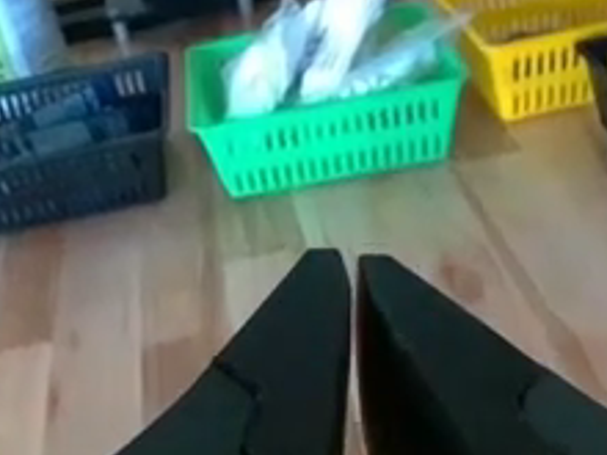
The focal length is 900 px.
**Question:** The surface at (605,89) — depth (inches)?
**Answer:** About 18.6in from the camera.

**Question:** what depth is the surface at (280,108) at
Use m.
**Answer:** It's about 0.479m away.

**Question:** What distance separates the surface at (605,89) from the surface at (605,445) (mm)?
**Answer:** Looks like 439mm.

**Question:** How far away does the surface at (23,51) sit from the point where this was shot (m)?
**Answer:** It's 0.645m away.

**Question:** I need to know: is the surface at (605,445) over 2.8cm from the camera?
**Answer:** yep

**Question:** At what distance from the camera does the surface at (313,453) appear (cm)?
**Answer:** Maybe 6.3cm.

